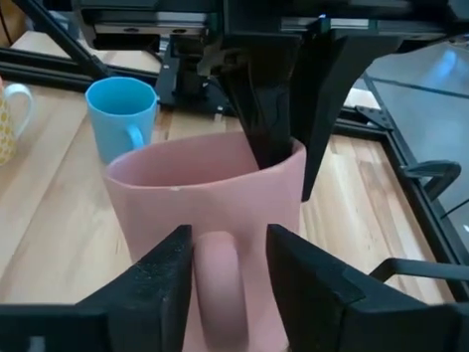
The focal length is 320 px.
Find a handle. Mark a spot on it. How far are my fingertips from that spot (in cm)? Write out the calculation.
Where the fingertips would meet: pixel (234, 234), depth ≈ 10.9 cm
Handle: pixel (217, 263), depth ≈ 10.0 cm
Ahead = object depth - fingertip depth = 10.0 - 10.9 = -0.9 cm
Right of the fingertips ≈ -0.6 cm
Down from the fingertips ≈ 0.7 cm
Distance = √(ahead² + right² + down²) = √((-0.9)² + (-0.6)² + 0.7²) = 1.3 cm
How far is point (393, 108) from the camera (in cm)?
249.9
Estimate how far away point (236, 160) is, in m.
0.172
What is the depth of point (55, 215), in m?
0.387
